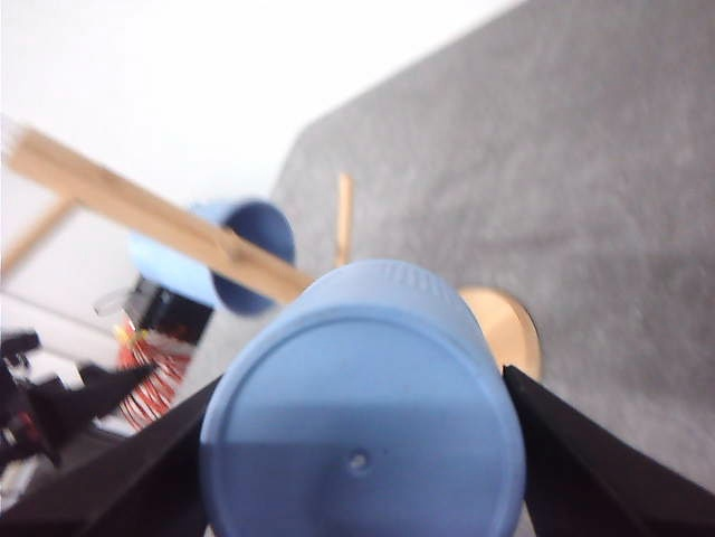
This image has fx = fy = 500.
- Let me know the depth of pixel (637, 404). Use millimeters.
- approximately 307 millimeters
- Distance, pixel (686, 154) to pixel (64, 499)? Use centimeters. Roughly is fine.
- approximately 41 centimeters
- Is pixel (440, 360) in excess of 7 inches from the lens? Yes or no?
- no
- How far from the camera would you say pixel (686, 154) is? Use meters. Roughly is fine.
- approximately 0.36 meters
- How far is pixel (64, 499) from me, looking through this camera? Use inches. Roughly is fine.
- approximately 3 inches
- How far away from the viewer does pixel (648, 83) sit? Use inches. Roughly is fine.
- approximately 16 inches
